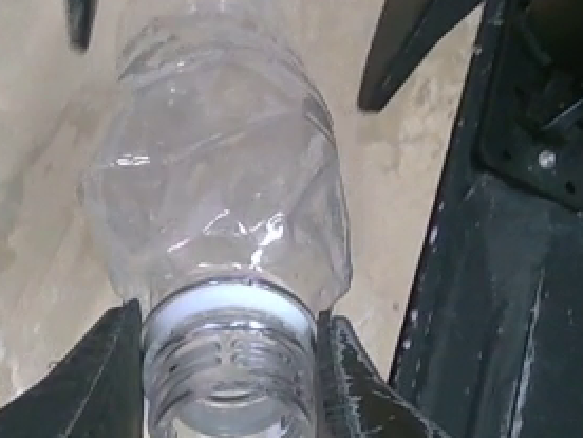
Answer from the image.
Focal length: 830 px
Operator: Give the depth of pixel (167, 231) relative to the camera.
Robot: around 153 millimeters
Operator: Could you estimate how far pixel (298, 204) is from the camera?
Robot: around 159 millimeters
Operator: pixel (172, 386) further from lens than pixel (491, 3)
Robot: nope
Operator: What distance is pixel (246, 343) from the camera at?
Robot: around 132 millimeters
